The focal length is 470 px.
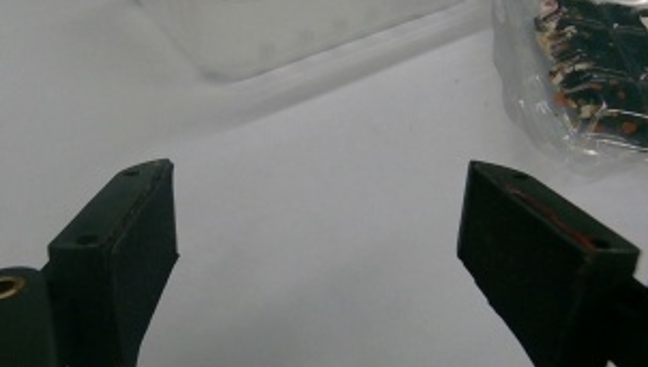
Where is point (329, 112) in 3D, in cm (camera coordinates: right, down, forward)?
(0.2, -3.7, 24.2)

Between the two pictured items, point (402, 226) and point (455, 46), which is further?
point (455, 46)

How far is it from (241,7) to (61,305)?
17.8 centimetres

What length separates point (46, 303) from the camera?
0.059 metres

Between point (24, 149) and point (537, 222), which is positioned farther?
point (24, 149)

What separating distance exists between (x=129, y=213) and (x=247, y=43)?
17.6cm

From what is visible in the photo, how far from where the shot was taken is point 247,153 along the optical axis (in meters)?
0.216

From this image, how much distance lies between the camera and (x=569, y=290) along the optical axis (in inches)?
3.07

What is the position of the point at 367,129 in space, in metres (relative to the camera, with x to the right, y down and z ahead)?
(0.021, -0.027, 0.238)

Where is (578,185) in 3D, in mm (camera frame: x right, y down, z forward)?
(119, 1, 232)

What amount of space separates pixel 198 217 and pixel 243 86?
0.287 feet

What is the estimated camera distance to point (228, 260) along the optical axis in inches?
7.02

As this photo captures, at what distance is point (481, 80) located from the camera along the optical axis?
0.278 m

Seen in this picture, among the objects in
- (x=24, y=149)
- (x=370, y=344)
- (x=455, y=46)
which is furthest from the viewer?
(x=455, y=46)

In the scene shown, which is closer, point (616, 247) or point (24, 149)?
point (616, 247)

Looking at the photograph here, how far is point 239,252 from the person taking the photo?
0.596 ft

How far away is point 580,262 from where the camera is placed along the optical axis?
0.249 ft

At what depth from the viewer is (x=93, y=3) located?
28.0 centimetres

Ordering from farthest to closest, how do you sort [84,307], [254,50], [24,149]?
[254,50], [24,149], [84,307]

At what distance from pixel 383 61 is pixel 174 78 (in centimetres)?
12.1

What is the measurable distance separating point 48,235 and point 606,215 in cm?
23.9

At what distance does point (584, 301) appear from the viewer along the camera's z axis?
3.01 inches

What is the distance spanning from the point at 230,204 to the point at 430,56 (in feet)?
0.531
